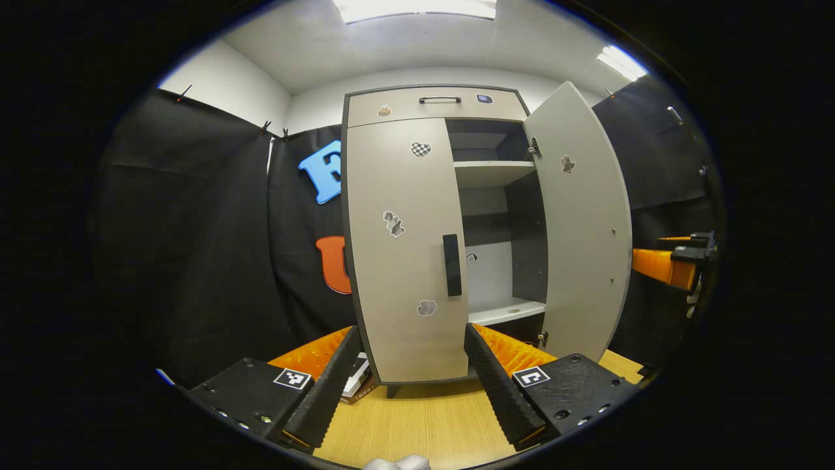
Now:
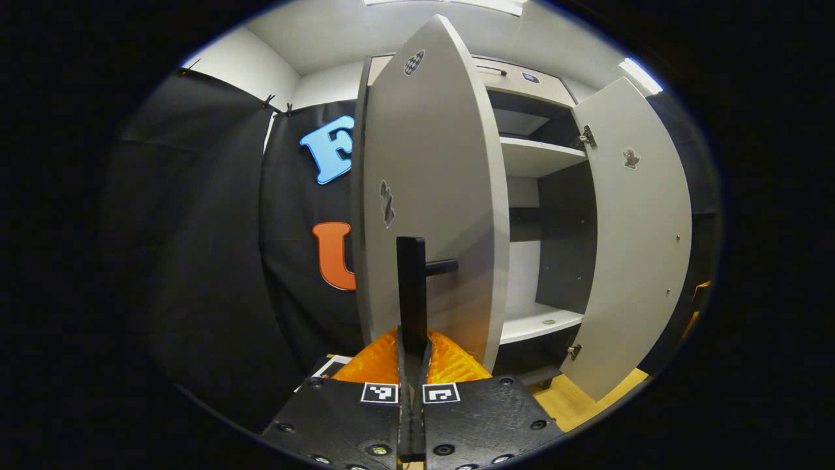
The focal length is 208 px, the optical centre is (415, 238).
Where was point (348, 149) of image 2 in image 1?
[340, 172]
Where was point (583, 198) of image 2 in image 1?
[537, 203]
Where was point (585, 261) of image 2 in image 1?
[543, 257]
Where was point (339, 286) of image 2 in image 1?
[341, 290]
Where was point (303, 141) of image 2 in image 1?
[301, 165]
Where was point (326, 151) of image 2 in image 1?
[322, 174]
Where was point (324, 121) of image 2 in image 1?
[318, 145]
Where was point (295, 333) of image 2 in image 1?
[305, 334]
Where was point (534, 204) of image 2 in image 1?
[503, 210]
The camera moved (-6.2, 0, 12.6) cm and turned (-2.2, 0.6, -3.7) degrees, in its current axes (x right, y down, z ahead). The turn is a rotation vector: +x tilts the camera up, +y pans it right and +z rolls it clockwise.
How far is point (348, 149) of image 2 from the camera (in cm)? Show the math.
Same point in image 1: (340, 172)
Lens distortion: too large to triangulate
Estimated depth: about 76.8 cm
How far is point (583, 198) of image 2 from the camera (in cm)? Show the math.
Same point in image 1: (537, 203)
Lens distortion: too large to triangulate
Estimated depth: about 36.9 cm
